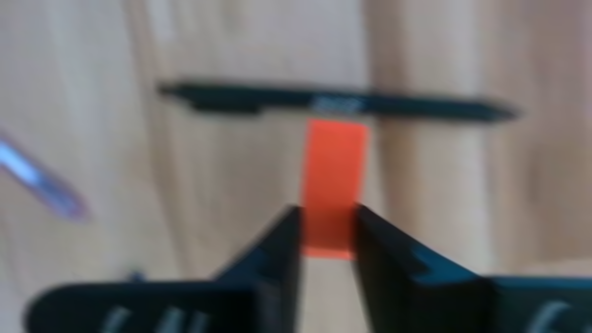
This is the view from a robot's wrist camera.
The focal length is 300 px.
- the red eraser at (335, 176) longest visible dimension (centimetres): 4
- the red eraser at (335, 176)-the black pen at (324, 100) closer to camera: red eraser
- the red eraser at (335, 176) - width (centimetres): 2
